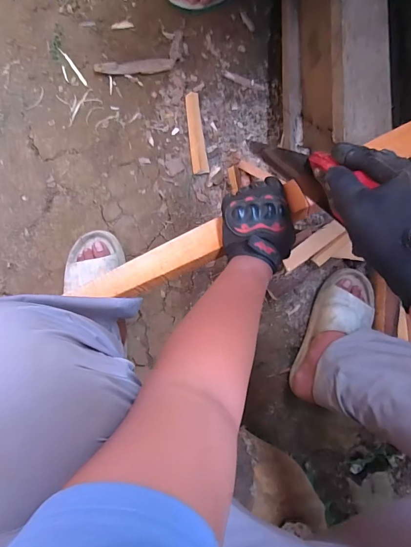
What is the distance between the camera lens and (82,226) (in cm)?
74.1

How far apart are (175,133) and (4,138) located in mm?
369

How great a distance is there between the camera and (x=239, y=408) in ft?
0.977

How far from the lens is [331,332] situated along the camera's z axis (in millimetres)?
662

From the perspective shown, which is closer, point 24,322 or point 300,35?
point 24,322

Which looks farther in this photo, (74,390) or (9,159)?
(9,159)

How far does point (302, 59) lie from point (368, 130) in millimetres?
254

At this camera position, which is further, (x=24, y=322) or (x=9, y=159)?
(x=9, y=159)

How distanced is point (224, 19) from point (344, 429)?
3.116 feet

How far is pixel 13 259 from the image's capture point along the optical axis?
2.388 ft

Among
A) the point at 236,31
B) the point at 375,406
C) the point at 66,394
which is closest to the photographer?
the point at 66,394

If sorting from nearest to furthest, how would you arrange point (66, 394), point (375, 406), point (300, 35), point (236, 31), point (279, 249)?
point (66, 394), point (279, 249), point (375, 406), point (300, 35), point (236, 31)

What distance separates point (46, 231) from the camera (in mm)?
739

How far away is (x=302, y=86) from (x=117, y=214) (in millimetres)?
467

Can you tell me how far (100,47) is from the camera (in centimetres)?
76.6

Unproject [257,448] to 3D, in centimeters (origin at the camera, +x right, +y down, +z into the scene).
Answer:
(9.5, 31.9, 63.0)

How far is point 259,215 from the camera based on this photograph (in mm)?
481

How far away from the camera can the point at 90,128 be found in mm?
760

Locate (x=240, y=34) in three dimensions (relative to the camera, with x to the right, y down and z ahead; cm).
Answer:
(7.9, -54.5, 78.8)

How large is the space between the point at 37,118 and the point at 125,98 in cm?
19.6

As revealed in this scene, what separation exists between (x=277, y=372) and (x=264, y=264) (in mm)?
380

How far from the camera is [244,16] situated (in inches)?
30.85

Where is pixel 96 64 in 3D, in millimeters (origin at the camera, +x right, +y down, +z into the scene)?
(-235, -450, 745)
